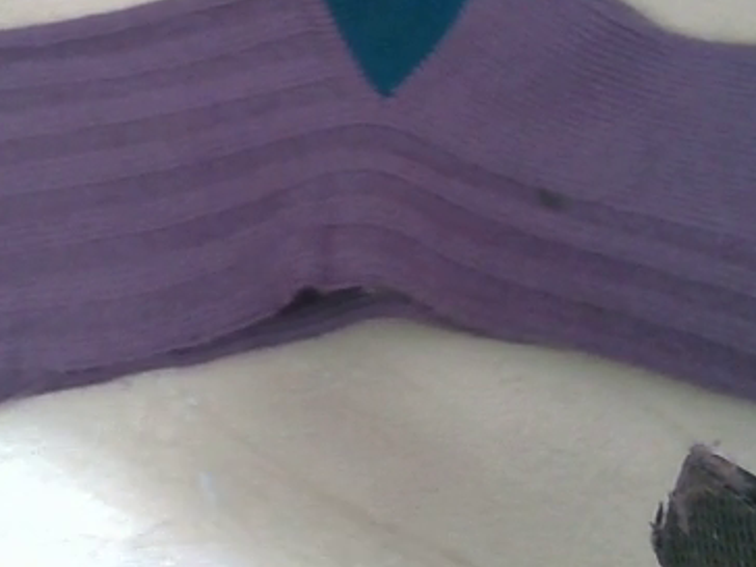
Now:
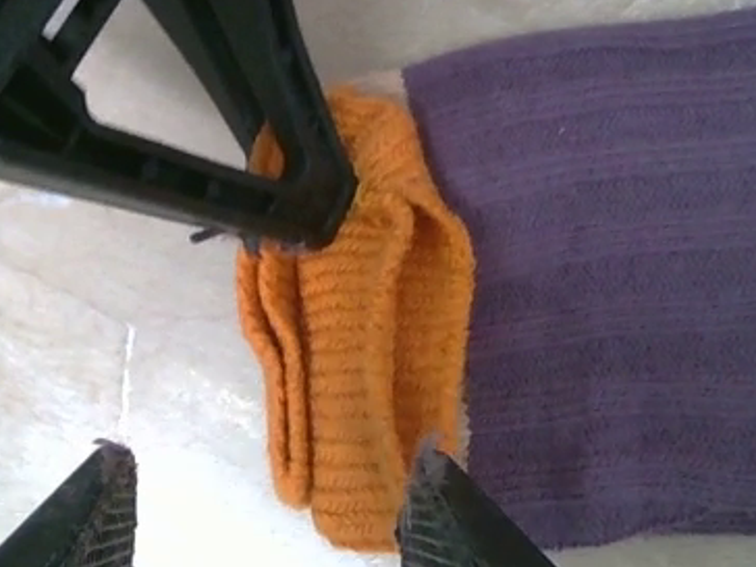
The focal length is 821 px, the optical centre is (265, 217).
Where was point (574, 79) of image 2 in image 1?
[251, 175]
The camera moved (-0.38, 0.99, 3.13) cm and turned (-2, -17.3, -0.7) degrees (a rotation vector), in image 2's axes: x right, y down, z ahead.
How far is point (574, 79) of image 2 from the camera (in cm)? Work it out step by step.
Match in image 1: (251, 175)
Lens distortion: small
Without the rotation = (251, 175) rotated by (2, 17.3, 0.7) degrees = (506, 145)
Shift in x = 506 − 574 = -68 px
Pixels from centre = 506 − 265 = 241 px
Depth = (focal length × move right − pixels from centre × move ahead) / shift = (821 × (-0.38) − 241 × 3.13) / (-68) = (-311.98 − 754.33) / (-68) = -1066.31 / (-68) = 15.7 cm
